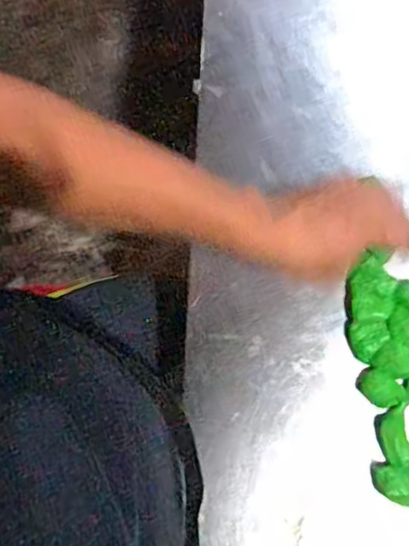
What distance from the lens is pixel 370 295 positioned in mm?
507

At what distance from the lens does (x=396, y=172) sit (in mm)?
546

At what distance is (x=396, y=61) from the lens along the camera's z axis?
58.1cm

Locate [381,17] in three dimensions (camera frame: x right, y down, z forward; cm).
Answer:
(20.0, -28.7, 59.5)

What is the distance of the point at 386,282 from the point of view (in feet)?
1.658

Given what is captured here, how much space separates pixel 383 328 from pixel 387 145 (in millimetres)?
193

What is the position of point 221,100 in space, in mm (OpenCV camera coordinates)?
(21, -188, 597)

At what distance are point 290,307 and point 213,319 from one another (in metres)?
0.074

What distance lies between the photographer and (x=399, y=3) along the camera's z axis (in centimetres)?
59.9

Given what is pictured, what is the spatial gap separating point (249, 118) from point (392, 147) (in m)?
0.155

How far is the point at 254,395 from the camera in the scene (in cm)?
51.4

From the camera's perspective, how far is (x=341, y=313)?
1.694 ft

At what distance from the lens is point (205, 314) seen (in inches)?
21.18

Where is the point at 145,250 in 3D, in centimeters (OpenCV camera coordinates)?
(-4.1, -1.7, 41.6)

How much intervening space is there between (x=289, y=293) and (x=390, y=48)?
0.298 meters

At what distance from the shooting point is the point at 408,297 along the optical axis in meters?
0.503
